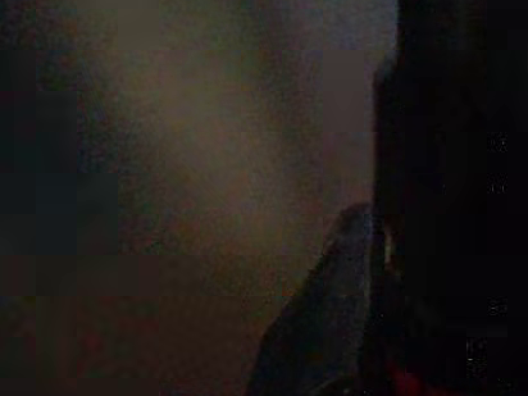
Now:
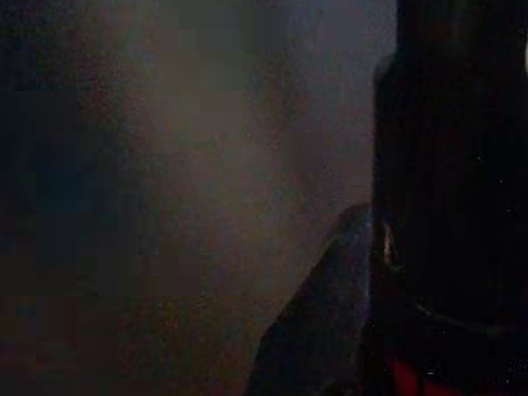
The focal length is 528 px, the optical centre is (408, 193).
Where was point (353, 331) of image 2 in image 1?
on the gripper
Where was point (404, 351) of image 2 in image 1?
on the gripper
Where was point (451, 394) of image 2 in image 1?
on the gripper
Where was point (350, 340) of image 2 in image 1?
on the gripper
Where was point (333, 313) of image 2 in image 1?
on the gripper
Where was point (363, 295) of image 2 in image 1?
on the gripper
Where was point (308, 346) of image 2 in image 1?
on the gripper
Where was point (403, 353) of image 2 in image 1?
on the gripper
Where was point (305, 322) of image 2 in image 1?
on the gripper
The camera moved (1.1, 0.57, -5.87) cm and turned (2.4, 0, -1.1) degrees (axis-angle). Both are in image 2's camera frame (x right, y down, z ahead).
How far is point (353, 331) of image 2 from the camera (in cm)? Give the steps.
Match in image 1: it moves with the camera, so can't triangulate
Depth ≈ 6.2 cm
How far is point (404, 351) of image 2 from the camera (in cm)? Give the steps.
Match in image 1: it moves with the camera, so can't triangulate
Depth ≈ 6.1 cm
